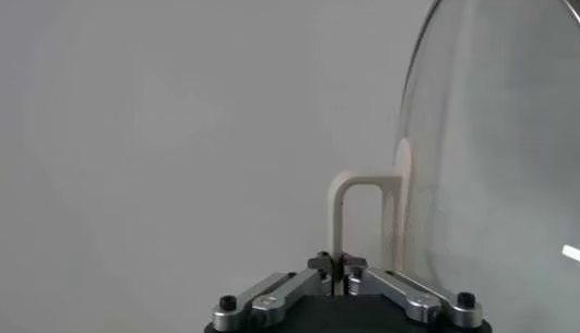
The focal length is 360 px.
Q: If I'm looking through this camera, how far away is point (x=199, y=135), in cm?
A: 57.5 centimetres
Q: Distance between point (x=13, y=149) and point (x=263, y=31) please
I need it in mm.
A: 427 millimetres
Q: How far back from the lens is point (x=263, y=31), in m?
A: 0.573 metres
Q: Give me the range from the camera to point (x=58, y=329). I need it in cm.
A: 60.1 centimetres
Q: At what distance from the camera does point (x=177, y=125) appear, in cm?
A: 57.5 centimetres
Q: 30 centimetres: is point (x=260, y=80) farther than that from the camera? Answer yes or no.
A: yes
